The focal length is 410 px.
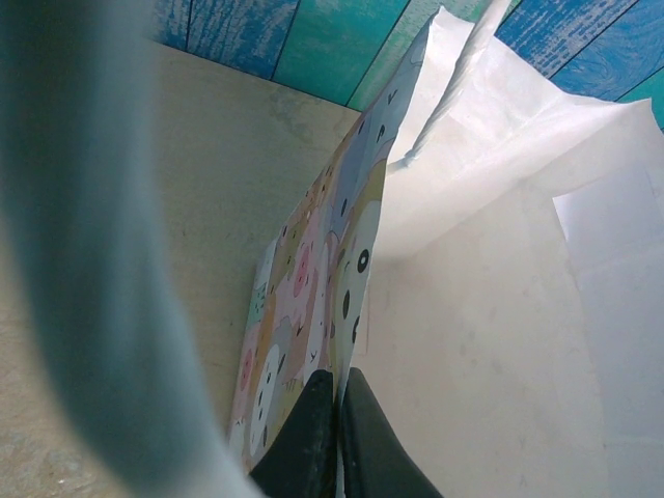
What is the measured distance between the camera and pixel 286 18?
398 millimetres

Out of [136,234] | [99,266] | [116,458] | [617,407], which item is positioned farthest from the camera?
[136,234]

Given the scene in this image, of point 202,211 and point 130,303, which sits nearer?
point 130,303

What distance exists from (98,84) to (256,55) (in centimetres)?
16.2

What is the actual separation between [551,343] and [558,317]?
16mm

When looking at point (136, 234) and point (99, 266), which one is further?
point (136, 234)

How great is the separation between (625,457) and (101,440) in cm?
31.4

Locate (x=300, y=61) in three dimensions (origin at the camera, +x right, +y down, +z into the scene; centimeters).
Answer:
(-3.7, -20.6, 44.4)

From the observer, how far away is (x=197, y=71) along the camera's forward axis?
0.412 meters

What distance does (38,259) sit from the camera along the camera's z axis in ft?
0.971

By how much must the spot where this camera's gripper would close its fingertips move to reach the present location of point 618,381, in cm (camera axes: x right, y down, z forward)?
(14.6, 3.5, 11.1)

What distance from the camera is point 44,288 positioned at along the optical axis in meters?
0.292

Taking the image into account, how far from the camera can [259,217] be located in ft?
1.254

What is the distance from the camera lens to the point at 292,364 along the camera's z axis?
149 mm

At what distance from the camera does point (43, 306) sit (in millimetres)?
290

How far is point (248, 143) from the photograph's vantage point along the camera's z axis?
40.6cm

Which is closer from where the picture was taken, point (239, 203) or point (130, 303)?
point (130, 303)

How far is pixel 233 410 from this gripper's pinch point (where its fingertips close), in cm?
23.8

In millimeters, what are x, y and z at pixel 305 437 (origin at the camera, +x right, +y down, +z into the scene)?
(-5, 30, 65)

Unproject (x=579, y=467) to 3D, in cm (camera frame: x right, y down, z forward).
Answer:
(13.0, 11.5, 21.2)

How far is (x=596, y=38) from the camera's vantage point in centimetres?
40.4

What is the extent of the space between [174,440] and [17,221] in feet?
0.659

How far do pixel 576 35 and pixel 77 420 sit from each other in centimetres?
54.9

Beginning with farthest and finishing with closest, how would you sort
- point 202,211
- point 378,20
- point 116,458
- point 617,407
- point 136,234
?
point 378,20
point 202,211
point 136,234
point 116,458
point 617,407

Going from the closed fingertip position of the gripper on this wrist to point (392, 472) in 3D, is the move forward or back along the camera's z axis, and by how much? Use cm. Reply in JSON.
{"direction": "back", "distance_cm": 4.0}

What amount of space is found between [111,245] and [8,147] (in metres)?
0.105

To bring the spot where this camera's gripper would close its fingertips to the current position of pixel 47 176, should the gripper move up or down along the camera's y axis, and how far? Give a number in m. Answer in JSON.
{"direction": "up", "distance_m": 0.090}
